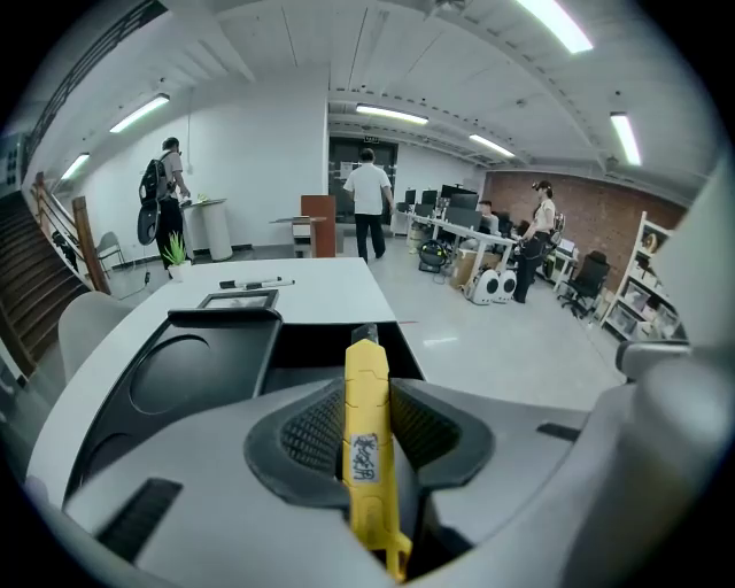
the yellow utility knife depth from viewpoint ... 0.1 m.
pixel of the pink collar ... Pink collar not found.
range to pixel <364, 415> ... 0.1 m.
